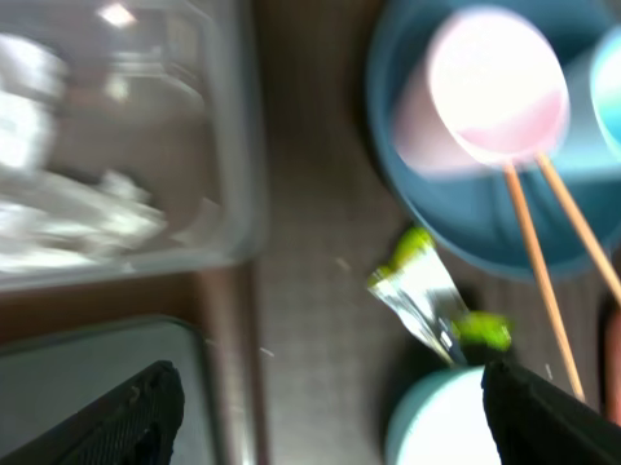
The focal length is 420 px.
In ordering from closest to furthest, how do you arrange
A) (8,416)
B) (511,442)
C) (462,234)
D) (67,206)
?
(511,442)
(67,206)
(8,416)
(462,234)

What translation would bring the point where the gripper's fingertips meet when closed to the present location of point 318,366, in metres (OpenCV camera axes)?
(0.002, 0.050, 0.168)

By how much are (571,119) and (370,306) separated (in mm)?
162

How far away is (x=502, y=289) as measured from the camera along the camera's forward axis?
0.293m

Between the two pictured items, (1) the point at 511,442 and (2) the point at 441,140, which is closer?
(1) the point at 511,442

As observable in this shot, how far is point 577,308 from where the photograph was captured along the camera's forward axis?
303 mm

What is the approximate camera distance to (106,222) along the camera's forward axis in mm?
218

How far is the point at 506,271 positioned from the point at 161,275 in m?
0.202

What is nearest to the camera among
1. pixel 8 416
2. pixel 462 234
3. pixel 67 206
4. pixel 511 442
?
pixel 511 442

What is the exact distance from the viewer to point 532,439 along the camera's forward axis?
72 millimetres

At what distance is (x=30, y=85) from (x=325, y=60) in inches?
6.69

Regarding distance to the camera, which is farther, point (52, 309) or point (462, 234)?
point (462, 234)

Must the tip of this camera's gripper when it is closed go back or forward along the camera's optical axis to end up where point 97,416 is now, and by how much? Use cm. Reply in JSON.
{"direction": "back", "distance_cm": 2.6}

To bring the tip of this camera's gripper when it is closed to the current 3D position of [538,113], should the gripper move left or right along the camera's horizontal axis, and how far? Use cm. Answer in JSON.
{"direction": "right", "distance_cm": 11.3}

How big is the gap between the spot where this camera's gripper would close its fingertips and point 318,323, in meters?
0.171

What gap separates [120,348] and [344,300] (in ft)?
0.439

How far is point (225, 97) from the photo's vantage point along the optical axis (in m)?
0.264

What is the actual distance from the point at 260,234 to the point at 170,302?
6.6 cm

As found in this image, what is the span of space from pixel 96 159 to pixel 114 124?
0.076 feet

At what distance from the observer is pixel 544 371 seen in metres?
0.294

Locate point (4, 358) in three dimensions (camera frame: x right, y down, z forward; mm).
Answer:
(-163, 67, 230)

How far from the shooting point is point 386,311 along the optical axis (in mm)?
274

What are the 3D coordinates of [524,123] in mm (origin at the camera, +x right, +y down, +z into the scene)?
(109, -56, 208)

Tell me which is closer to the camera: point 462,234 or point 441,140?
point 441,140

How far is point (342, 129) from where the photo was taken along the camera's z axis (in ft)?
0.911

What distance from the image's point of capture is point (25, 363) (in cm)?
23.1

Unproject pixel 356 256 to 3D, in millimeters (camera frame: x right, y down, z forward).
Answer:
(30, 16, 273)
